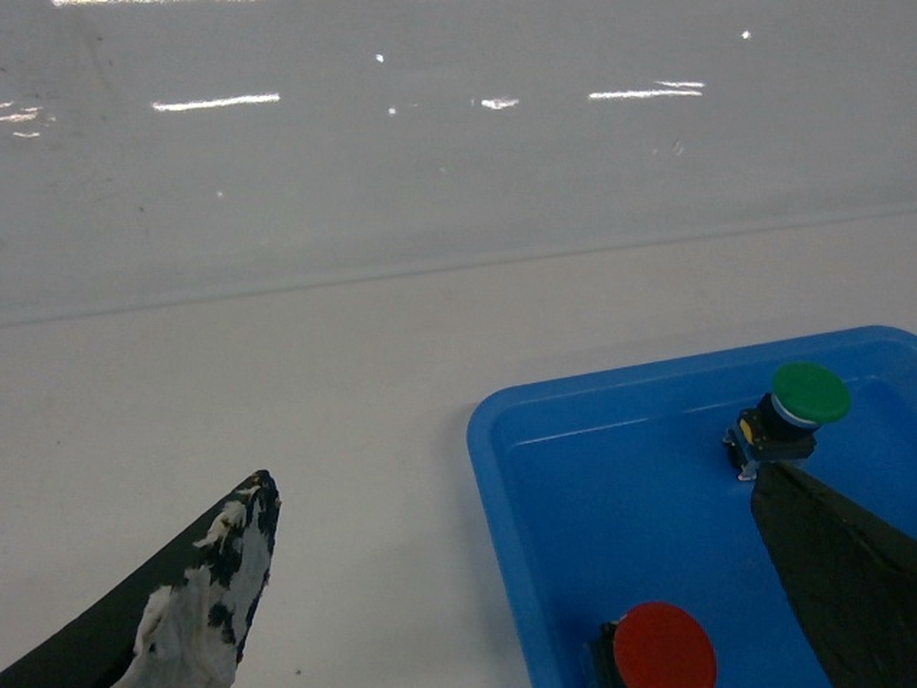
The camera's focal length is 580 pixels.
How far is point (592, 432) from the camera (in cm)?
36.5
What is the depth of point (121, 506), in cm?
32.8
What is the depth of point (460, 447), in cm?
35.7
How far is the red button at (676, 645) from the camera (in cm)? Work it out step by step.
Physical size: about 3.7 cm
Endpoints: (613, 645), (711, 645)
Size in pixels = 711 - 613 = 98 px
Distance = focal length * physical size / size in pixels = 580 * 3.7 / 98 = 21.9 cm
